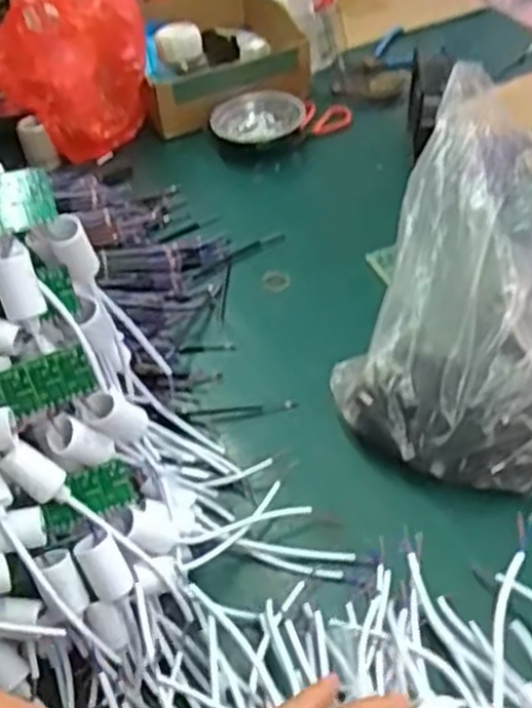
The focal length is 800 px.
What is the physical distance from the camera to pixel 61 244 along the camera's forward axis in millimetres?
577

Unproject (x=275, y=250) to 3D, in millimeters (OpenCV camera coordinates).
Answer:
(12, -125, 993)

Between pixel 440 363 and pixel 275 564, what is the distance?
0.23 m

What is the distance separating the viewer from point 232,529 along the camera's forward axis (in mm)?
659

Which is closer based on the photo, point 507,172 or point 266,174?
point 507,172

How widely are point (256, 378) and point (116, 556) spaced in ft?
1.02

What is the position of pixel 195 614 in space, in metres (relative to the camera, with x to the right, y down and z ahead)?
(-0.053, 0.195, 0.581)

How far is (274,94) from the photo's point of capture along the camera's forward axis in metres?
1.20

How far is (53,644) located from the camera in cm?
59.8

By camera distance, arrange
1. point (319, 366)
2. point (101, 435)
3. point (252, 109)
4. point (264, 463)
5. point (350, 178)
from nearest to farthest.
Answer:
point (101, 435), point (264, 463), point (319, 366), point (350, 178), point (252, 109)

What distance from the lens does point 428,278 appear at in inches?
28.89

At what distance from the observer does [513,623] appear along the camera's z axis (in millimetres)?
560

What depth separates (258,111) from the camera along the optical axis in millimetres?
1217

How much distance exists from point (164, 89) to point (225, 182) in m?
0.19

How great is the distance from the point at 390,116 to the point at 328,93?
127 millimetres

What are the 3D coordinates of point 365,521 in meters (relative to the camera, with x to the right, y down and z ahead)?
(0.086, 0.145, 0.683)

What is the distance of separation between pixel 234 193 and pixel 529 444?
1.925ft

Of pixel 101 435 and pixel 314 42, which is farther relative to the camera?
pixel 314 42

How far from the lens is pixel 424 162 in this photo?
749mm

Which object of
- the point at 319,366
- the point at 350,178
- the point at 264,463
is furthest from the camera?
the point at 350,178

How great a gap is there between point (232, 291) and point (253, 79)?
17.66 inches

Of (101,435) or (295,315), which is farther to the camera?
(295,315)

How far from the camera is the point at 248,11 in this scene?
140.7 centimetres
